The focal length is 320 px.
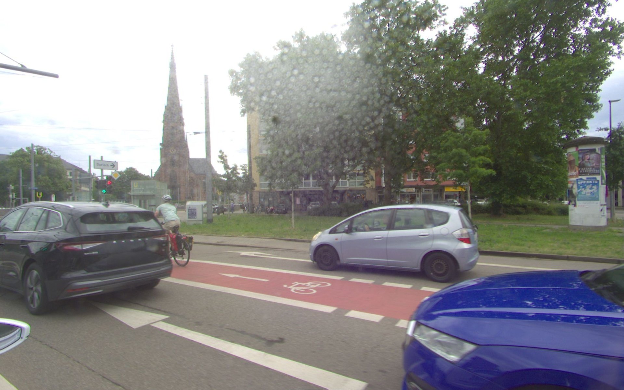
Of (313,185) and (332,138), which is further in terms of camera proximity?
(313,185)

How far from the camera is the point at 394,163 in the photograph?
30.8m

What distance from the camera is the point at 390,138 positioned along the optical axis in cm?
3080

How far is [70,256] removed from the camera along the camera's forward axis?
4.25m

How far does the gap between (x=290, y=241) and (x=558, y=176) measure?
20802 millimetres

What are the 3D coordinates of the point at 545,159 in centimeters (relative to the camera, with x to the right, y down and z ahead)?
(1661, -282, 2269)

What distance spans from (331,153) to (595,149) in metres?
20.0

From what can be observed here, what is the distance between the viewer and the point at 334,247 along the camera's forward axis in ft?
23.8

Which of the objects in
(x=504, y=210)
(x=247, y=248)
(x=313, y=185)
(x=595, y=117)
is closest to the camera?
(x=247, y=248)

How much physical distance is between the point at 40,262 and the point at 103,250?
1.31m

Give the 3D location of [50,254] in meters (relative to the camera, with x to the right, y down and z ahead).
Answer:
(-3.65, 0.73, 4.45)

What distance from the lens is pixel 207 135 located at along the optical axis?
2259 centimetres

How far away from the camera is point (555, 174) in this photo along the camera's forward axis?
22.1 metres

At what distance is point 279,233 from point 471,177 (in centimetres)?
900

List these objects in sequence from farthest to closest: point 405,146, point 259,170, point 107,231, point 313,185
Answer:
point 313,185 → point 259,170 → point 405,146 → point 107,231

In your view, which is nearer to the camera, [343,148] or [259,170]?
[343,148]

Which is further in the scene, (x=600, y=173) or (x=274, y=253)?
(x=600, y=173)

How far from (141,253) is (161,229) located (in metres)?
0.50

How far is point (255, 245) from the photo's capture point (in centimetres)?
1212

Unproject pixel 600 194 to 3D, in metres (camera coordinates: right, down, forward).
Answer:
(12.95, -0.30, 14.36)

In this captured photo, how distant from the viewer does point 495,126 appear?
2639 centimetres

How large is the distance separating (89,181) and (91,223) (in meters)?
51.9

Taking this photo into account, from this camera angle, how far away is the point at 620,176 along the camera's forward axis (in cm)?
1908
